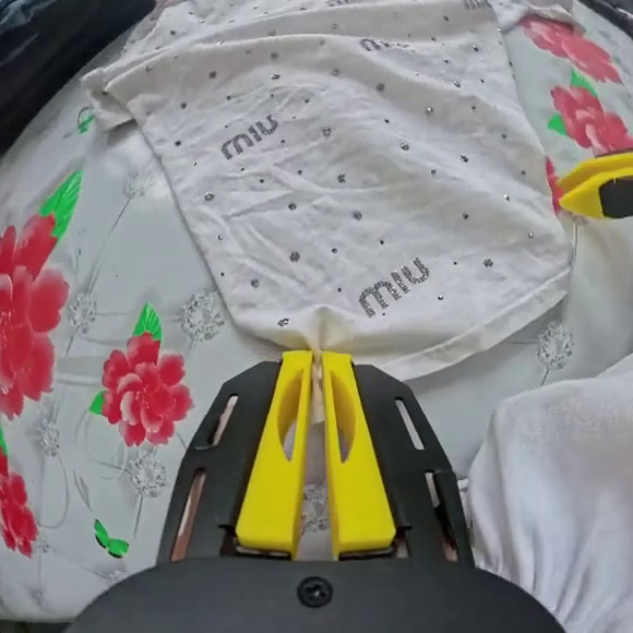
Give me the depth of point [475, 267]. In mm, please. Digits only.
186
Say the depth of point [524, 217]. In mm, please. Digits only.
184
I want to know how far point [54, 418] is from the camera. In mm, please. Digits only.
195
